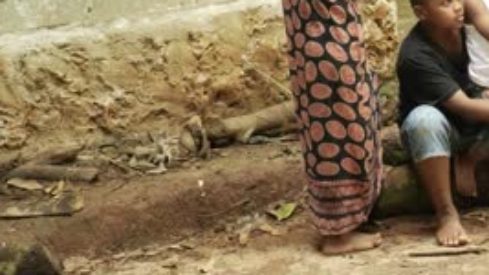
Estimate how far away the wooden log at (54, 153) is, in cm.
455.9
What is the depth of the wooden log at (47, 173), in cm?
444.5
